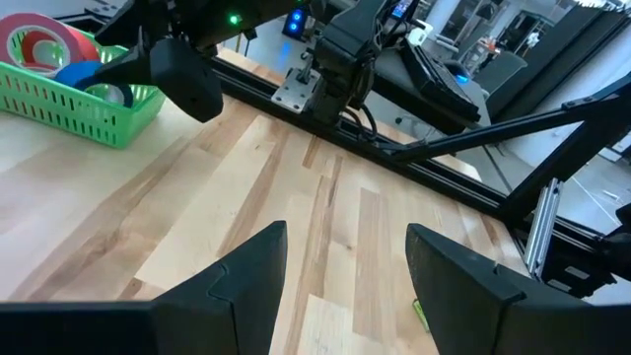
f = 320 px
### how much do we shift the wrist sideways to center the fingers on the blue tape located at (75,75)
left by 9.1 inches

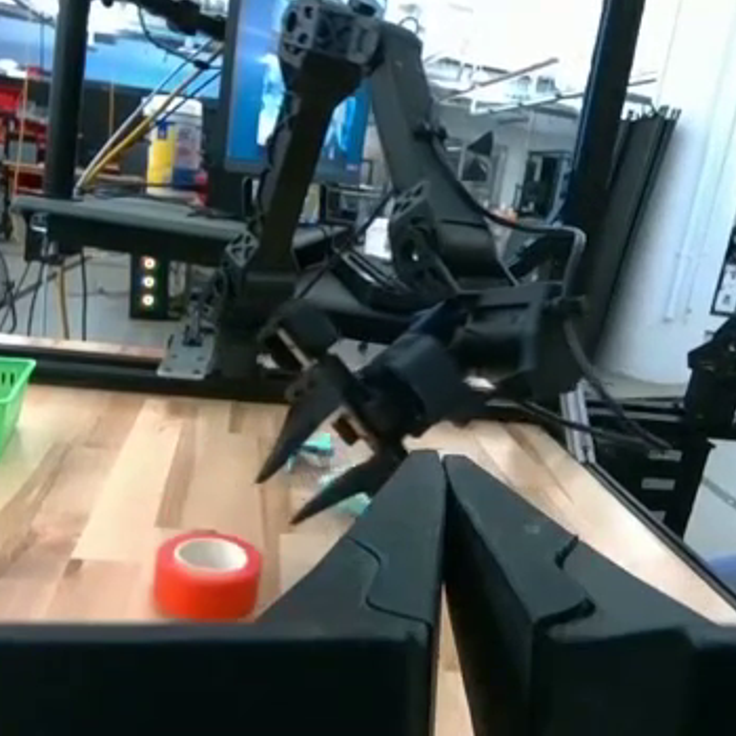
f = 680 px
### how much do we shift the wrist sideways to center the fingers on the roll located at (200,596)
left by 4.2 inches

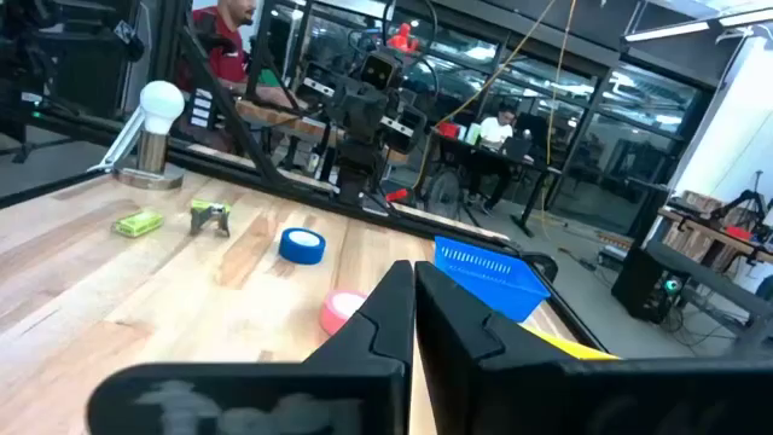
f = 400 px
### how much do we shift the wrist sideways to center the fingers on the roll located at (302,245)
left by 4.6 inches

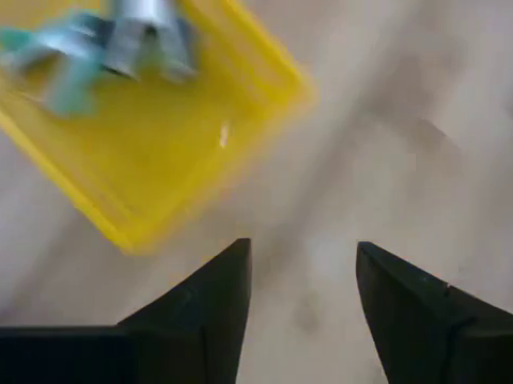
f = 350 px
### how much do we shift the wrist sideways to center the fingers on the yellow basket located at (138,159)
left by 3.6 inches

